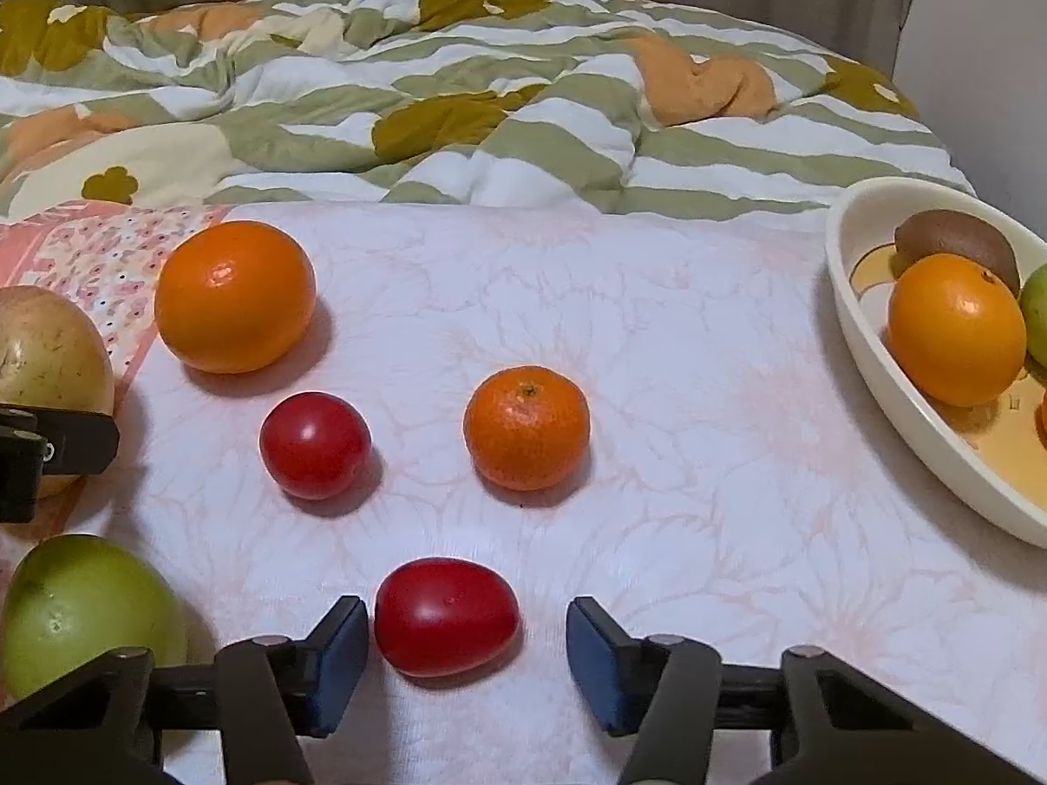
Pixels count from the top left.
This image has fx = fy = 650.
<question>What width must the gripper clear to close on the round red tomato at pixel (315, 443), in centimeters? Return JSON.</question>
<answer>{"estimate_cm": 3.1}</answer>
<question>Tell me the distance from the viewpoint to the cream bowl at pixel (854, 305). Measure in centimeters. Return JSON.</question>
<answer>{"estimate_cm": 18.2}</answer>
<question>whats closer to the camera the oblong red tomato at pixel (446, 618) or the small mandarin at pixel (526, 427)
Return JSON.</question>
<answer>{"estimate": "oblong red tomato"}</answer>
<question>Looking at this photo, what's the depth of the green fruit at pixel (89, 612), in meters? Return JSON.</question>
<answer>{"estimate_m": 0.126}</answer>
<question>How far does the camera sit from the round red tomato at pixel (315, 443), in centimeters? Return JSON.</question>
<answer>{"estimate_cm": 17.5}</answer>
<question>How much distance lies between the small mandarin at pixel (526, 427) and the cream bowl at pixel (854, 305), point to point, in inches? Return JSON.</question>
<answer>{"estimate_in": 4.8}</answer>
